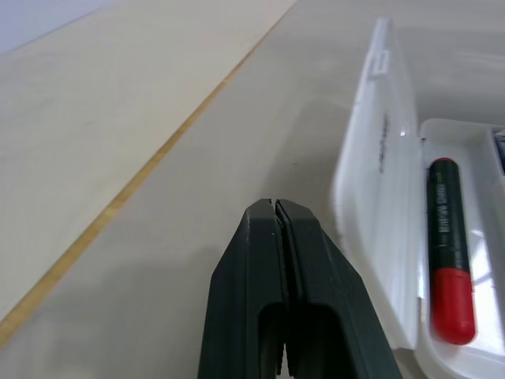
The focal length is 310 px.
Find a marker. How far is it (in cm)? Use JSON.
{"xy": [450, 266], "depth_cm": 16.3}
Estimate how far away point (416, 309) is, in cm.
14.9
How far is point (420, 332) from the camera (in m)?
0.143
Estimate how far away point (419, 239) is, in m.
0.178
